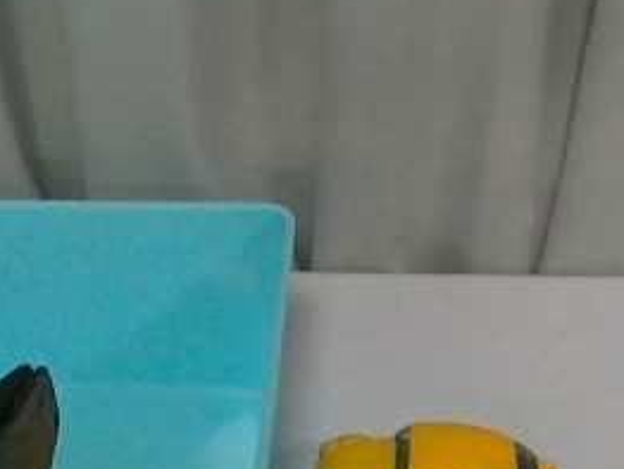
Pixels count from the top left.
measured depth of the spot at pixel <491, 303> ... 51.9cm
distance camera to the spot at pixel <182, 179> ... 49.8cm
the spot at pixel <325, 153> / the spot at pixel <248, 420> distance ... 13.8cm
